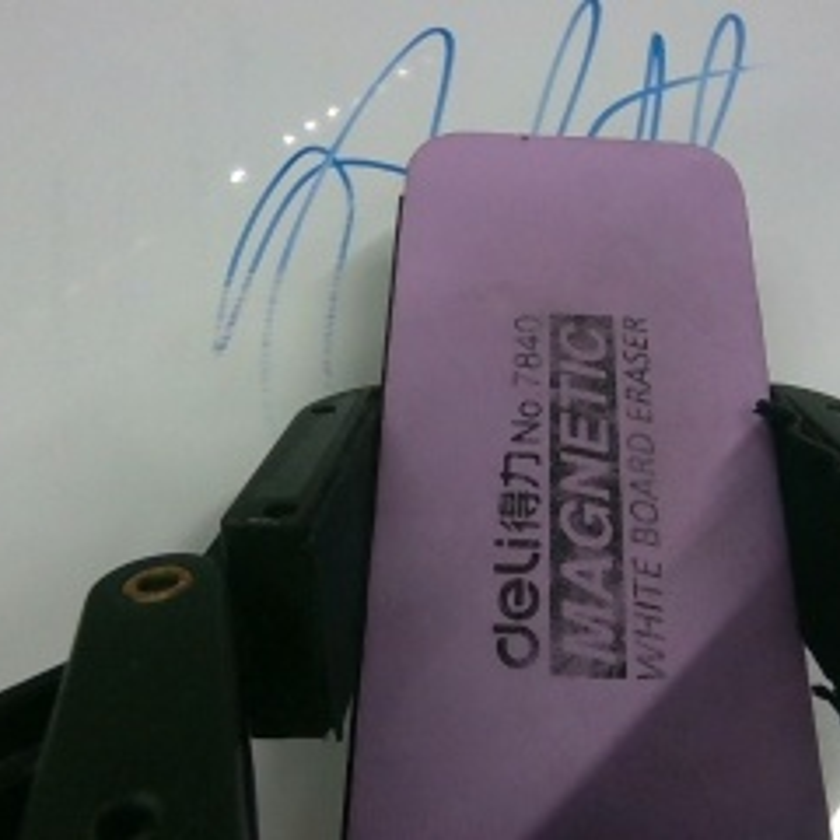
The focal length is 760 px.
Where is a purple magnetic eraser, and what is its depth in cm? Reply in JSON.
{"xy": [586, 701], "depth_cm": 7.5}
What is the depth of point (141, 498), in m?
0.119
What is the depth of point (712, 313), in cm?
9.1
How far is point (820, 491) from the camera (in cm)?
7.6
